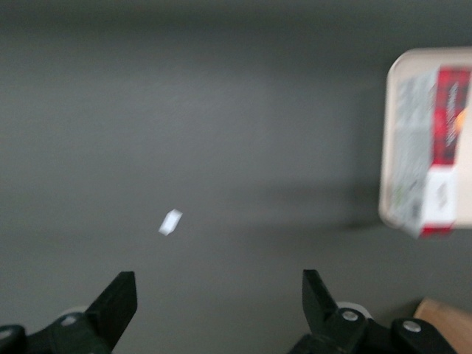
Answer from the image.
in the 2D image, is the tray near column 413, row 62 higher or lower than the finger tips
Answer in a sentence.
In the 2D image, the tray near column 413, row 62 appears higher than the finger tips.
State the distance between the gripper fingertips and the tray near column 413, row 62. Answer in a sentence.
From the fingertips, the distance to the tray near column 413, row 62 comes to 0.448 m.
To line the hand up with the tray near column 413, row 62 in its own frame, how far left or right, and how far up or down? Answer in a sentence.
It's 0.279 m right and 0.184 m up in the gripper's frame.
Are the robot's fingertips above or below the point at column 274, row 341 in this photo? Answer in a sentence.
The robot's fingertips appear above the point at column 274, row 341 in the photo.
